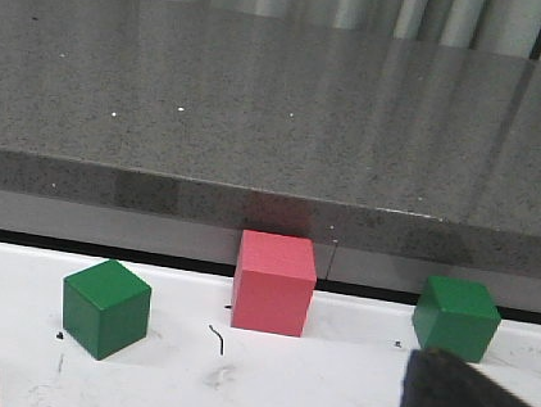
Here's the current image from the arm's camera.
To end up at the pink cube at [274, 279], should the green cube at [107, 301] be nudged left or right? Right.
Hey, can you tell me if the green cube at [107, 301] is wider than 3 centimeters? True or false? True.
